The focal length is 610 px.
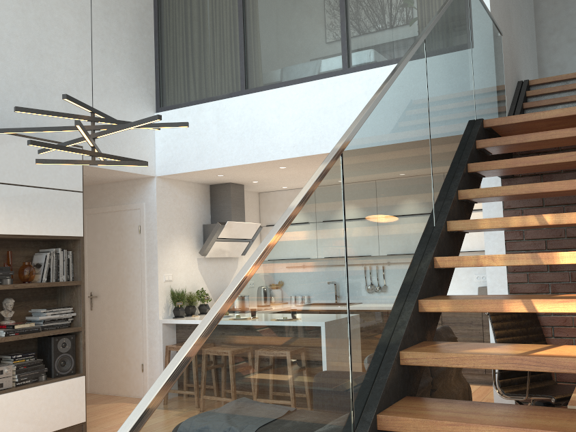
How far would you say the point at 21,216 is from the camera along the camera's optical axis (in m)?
4.75

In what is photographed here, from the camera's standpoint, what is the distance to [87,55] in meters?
5.91

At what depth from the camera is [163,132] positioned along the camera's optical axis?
6606 millimetres

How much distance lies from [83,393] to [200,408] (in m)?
4.28

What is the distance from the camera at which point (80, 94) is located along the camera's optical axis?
19.0 ft

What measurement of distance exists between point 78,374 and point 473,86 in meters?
3.88

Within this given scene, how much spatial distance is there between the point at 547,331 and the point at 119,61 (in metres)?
4.78

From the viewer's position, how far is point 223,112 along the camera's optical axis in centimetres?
621

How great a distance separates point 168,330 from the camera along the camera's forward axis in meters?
6.56

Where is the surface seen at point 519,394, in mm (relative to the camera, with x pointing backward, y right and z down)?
(-4093, 1578, 1213)

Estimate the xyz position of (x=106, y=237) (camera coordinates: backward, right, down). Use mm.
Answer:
(-6957, -2084, 243)

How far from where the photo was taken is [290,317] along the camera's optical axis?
166cm

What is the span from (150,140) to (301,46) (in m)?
1.97

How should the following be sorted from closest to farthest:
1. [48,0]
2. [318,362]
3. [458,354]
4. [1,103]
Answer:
[318,362] < [458,354] < [1,103] < [48,0]

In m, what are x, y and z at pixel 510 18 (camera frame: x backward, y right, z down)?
(-5.80, 2.13, -1.90)

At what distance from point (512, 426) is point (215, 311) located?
1.04 metres

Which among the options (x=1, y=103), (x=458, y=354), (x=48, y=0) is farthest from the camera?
(x=48, y=0)

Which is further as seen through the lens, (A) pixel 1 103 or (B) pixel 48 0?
(B) pixel 48 0

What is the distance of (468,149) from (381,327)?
1.70m

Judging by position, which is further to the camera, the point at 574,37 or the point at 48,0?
the point at 574,37

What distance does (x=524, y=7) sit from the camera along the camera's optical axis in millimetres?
6757

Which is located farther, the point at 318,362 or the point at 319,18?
the point at 319,18

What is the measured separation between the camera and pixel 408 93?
8.90 feet
